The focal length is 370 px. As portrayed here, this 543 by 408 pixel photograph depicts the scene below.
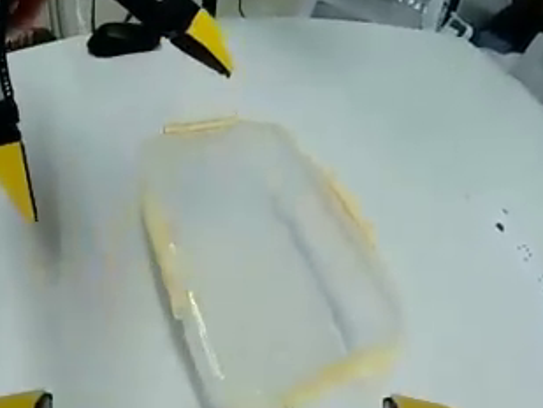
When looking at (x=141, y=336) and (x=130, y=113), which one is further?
(x=130, y=113)

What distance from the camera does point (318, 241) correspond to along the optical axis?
0.290 metres

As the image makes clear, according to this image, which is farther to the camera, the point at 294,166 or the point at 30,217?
the point at 294,166

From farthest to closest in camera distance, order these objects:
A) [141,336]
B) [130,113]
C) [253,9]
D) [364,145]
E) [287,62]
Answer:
[253,9]
[287,62]
[364,145]
[130,113]
[141,336]

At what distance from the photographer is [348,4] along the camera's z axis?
1088 mm

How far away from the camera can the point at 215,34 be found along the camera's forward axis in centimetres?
20.6

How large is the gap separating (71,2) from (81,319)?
5.772 feet

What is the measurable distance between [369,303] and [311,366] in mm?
68

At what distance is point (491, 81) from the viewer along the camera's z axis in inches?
26.49

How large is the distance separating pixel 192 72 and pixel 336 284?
30.6 centimetres

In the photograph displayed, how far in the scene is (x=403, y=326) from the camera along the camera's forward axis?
0.833ft

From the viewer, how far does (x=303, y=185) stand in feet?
1.075

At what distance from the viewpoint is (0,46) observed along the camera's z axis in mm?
134

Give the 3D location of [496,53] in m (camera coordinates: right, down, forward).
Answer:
(1.222, -0.788, 1.586)

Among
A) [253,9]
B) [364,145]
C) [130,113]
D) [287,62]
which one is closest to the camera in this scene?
[130,113]

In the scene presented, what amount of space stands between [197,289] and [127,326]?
54 mm

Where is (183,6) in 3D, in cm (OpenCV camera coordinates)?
(-4.6, -11.4, 18.7)

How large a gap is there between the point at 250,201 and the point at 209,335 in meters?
0.120

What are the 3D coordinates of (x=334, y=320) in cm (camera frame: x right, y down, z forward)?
(4.6, 8.0, 24.7)

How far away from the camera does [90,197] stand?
0.897 feet

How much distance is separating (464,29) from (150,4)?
2045mm

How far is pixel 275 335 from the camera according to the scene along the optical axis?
0.760 feet

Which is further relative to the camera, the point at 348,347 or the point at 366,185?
the point at 366,185
